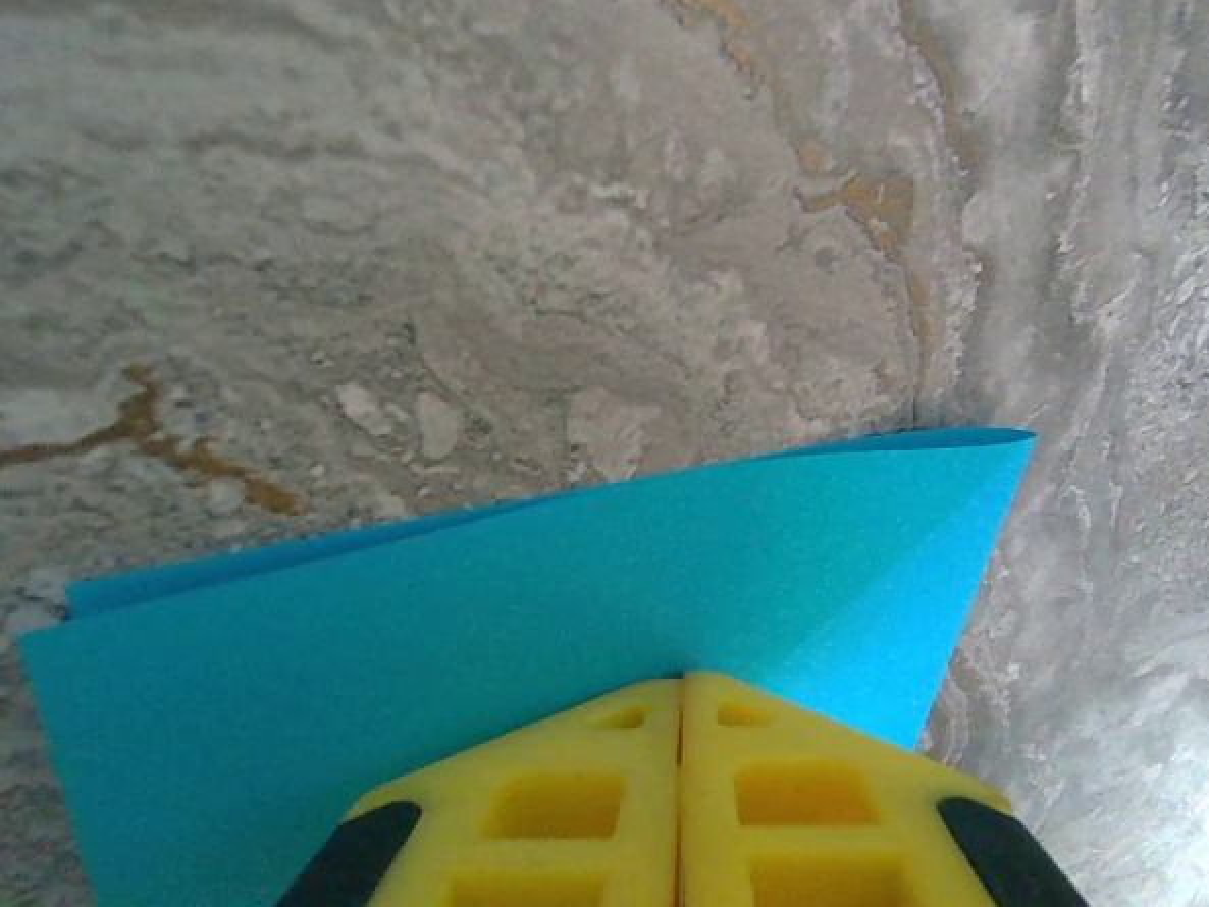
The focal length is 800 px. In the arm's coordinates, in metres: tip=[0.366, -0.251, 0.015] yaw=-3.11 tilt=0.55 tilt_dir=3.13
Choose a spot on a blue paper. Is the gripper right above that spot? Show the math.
Blue paper: at (225, 698)
Where the gripper would land: (672, 718)
Error right in the picture ≈ -0.041 m
Error up in the picture ≈ 0.026 m
Picture right, in the arm's axes = (cos(yaw), sin(yaw)) = (cos(-3.11), sin(-3.11)) = (-1.000, -0.032)
Picture up, in the arm's axes = (-sin(yaw), cos(yaw)) = (0.032, -1.000)
Move = error right × picture right + error up × picture up = -0.041 × (-1.000, -0.032) + 0.026 × (0.032, -1.000) = (0.042, -0.025) m
New position = tip + move = (0.366, -0.251) + (0.042, -0.025) = (0.408, -0.276) m
Distance to move = √(0.042² + (-0.025)²) = 0.049 m
Lined up (within 0.02 m)? 0.049 ≥ 0.02, so no
